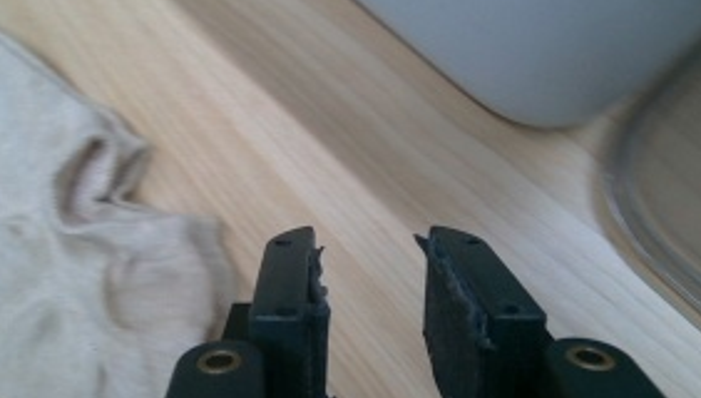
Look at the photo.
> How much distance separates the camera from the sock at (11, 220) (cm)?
about 17.5 centimeters
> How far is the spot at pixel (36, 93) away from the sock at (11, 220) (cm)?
about 4.7 centimeters
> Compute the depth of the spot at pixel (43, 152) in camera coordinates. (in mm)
about 182 millimeters
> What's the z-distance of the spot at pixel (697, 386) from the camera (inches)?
about 5.9 inches
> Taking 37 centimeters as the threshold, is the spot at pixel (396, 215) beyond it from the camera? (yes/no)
no
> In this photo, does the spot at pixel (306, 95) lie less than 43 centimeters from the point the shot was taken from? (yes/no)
yes
